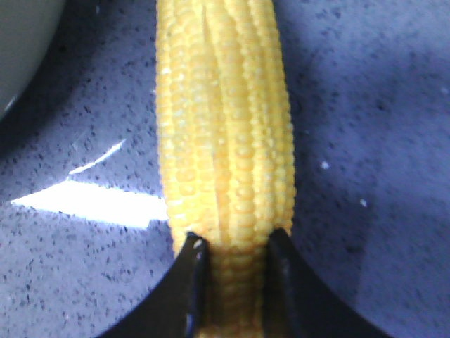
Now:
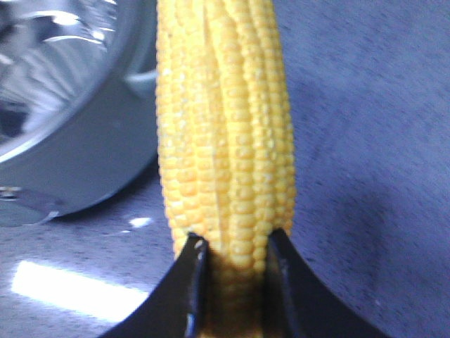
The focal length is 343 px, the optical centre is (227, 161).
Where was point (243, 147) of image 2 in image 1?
moved
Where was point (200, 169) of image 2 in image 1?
moved
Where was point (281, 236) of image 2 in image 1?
on the gripper
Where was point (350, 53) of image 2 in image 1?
out of view
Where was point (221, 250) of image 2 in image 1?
moved
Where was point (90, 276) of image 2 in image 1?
out of view
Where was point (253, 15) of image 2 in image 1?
moved
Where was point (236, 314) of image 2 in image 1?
moved
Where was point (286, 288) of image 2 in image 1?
on the gripper
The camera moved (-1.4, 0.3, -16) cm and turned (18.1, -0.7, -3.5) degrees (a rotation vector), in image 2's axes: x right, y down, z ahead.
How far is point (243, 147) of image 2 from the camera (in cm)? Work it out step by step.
Match in image 1: it moved, so can't triangulate
Estimated depth ≈ 10.5 cm
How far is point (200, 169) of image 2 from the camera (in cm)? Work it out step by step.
Match in image 1: it moved, so can't triangulate
Estimated depth ≈ 10.5 cm
